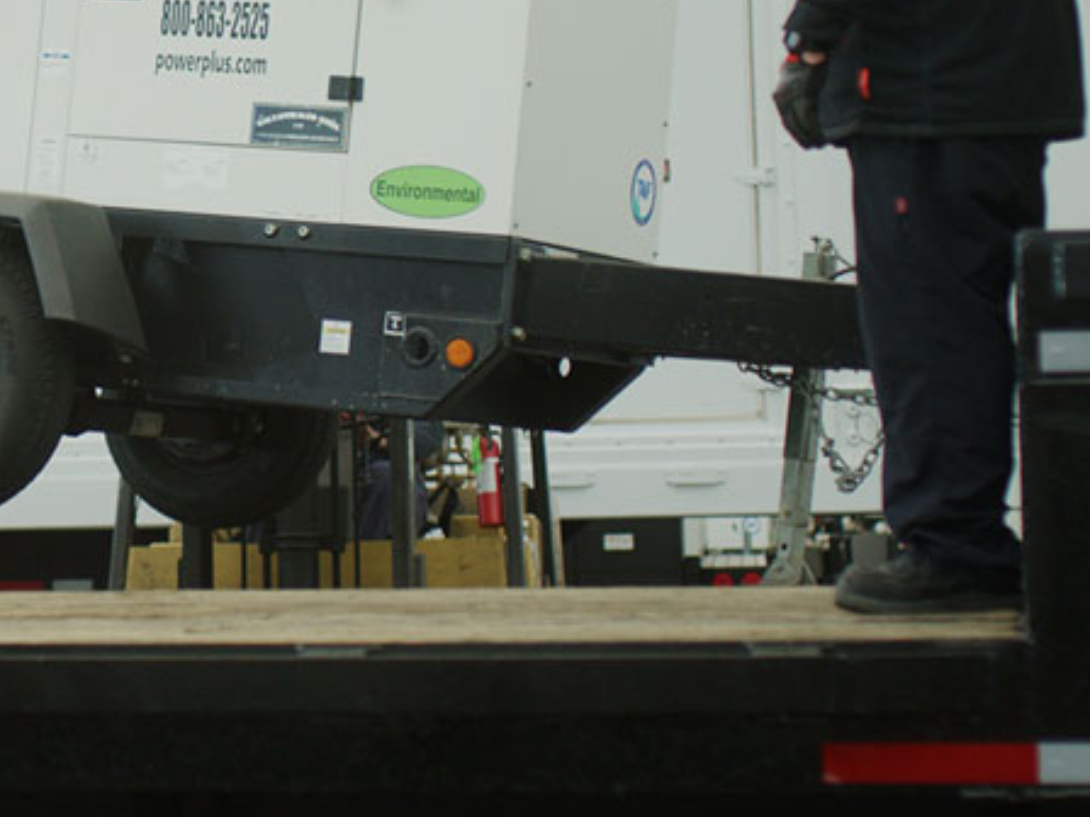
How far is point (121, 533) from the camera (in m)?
7.086
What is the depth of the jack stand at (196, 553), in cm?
736.7
